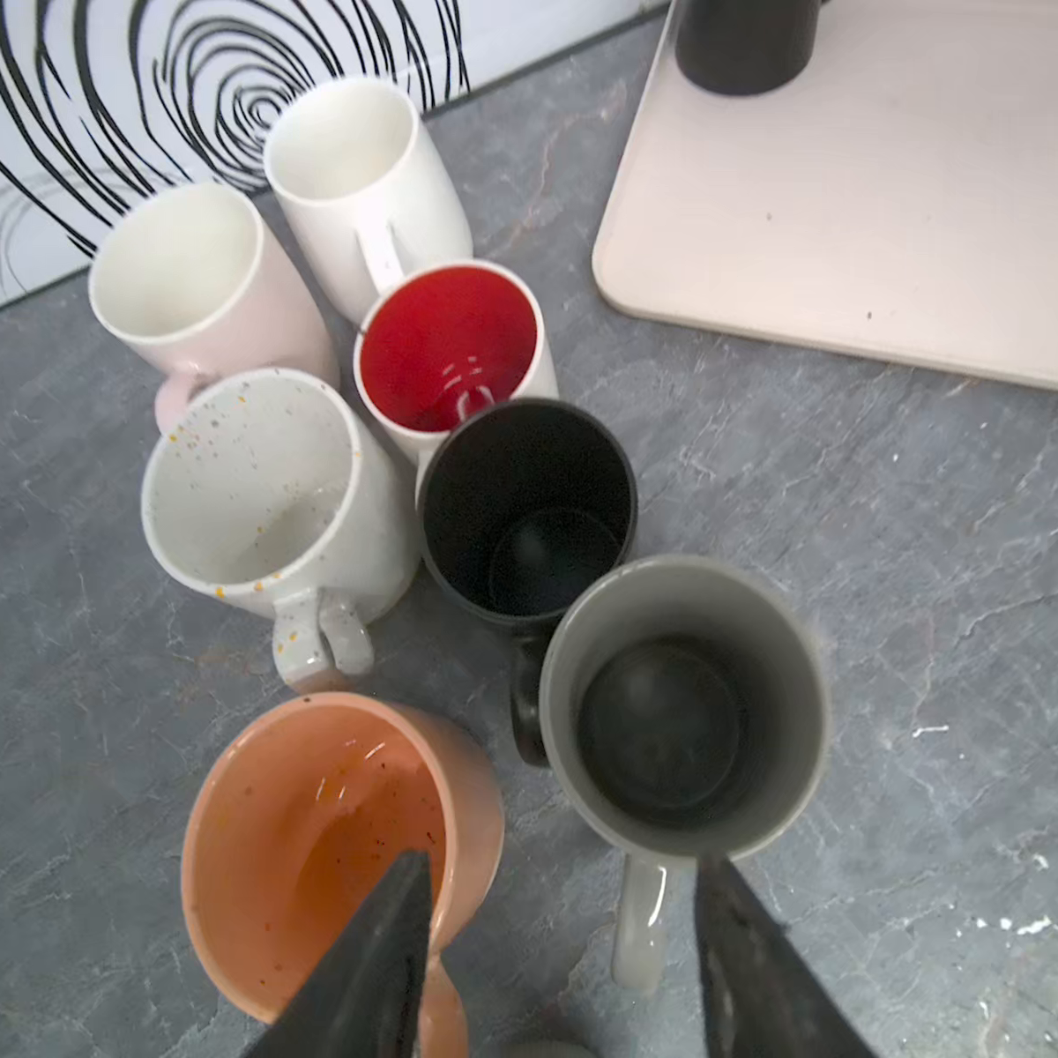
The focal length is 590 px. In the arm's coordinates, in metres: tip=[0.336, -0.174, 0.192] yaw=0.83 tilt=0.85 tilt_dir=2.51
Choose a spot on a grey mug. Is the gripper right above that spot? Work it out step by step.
Grey mug: at (683, 706)
Going straight down, the gripper lands at: (588, 843)
Offset right in the picture ≈ 0.037 m
Offset up in the picture ≈ 0.044 m
Picture right, in the arm's axes = (cos(yaw), sin(yaw)) = (cos(0.83), sin(0.83)) = (0.675, 0.738)
Picture up, in the arm's axes = (-sin(yaw), cos(yaw)) = (-0.738, 0.675)
Move = offset right × picture right + offset up × picture up = 0.037 × (0.675, 0.738) + 0.044 × (-0.738, 0.675) = (-0.007, 0.057) m
Target = tip + move = (0.336, -0.174) + (-0.007, 0.057) = (0.329, -0.117) m
Distance to move = √((-0.007)² + 0.057²) = 0.057 m
Lined up (within 0.02 m)? 0.057 ≥ 0.02, so no
